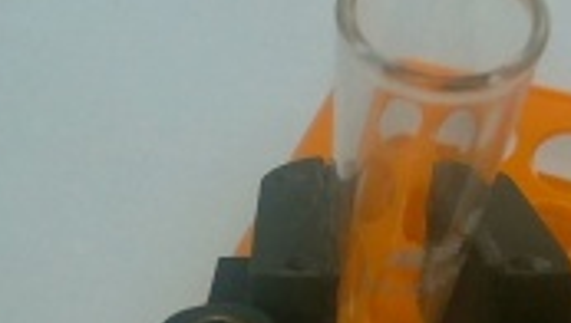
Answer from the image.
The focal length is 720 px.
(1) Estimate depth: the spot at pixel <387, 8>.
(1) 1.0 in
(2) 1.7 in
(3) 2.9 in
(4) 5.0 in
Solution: (3) 2.9 in
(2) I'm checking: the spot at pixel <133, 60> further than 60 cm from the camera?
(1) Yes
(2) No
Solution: (2) No
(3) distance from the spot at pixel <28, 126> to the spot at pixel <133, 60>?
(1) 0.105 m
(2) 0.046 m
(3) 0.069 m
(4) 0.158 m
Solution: (2) 0.046 m
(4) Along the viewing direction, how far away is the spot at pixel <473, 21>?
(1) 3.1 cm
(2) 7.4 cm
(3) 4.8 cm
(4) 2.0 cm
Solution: (2) 7.4 cm
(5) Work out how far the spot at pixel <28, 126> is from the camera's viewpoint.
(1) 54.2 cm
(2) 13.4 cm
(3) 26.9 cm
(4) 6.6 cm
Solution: (3) 26.9 cm
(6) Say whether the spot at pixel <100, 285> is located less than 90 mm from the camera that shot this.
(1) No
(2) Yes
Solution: (1) No
